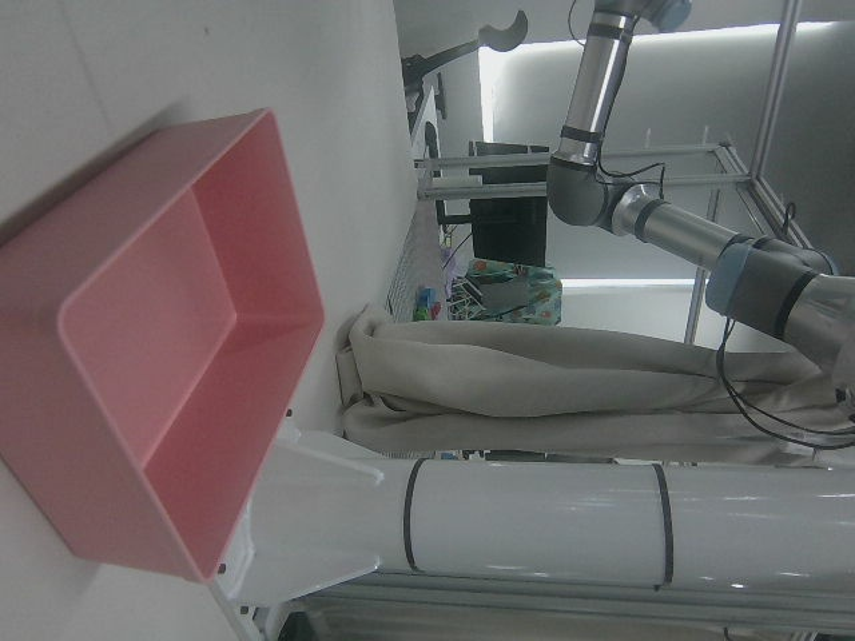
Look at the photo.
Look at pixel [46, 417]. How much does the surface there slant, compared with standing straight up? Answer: 4°
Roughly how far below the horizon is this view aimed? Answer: 10°
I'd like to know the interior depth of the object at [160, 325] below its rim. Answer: 4 inches
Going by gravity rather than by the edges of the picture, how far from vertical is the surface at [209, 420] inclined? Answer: 2°
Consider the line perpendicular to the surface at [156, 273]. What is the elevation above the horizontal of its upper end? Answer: 89°
